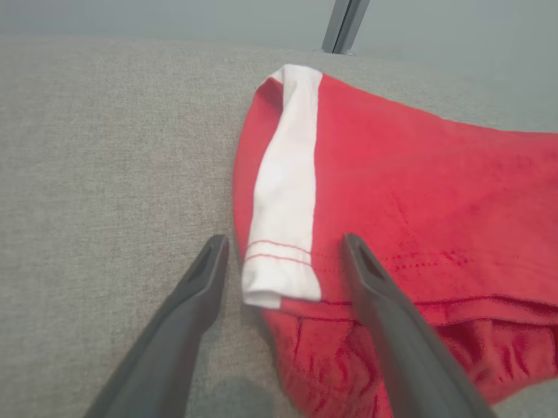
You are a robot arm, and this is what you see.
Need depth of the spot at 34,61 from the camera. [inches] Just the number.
7.2
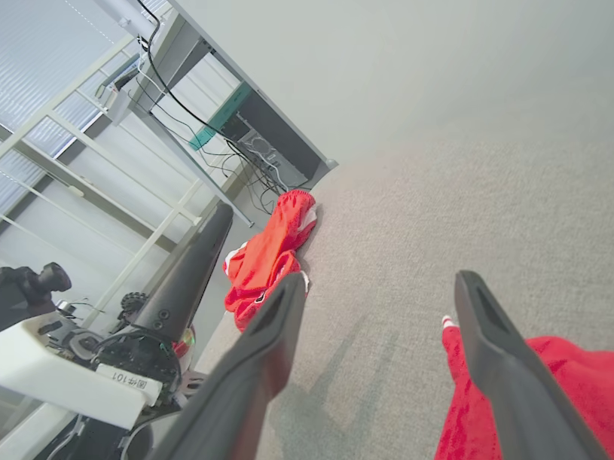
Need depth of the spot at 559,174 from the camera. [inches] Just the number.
10.1
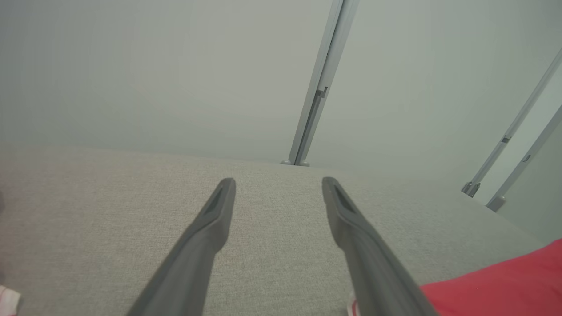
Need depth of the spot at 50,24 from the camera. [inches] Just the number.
16.8
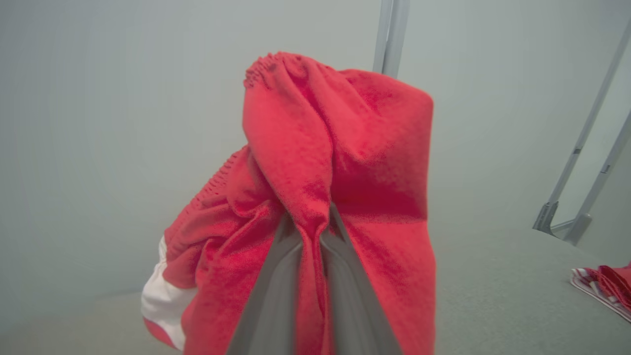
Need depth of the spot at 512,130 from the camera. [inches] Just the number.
32.2
